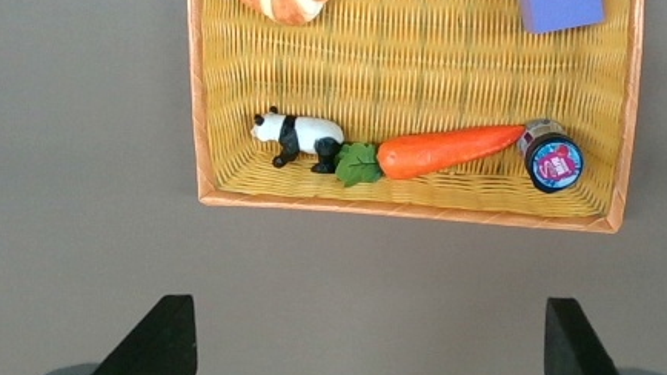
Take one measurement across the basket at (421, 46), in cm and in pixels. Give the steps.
Actual size ≈ 39.8 cm
Opposite edges: (190, 46), (638, 72)
Size in the image = √((638 - 190)² + (72 - 46)²) = 449 px
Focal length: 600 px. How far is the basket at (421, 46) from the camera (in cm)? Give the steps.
Distance from the camera = focal length × actual size / size in the image = 600 × 39.8 / 449 = 53.2 cm
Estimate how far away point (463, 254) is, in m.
0.619
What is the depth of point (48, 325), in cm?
65.3
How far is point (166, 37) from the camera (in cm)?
59.3
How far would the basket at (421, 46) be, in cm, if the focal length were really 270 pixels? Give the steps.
Distance from the camera = focal length × actual size / size in the image = 270 × 39.8 / 449 = 23.9 cm
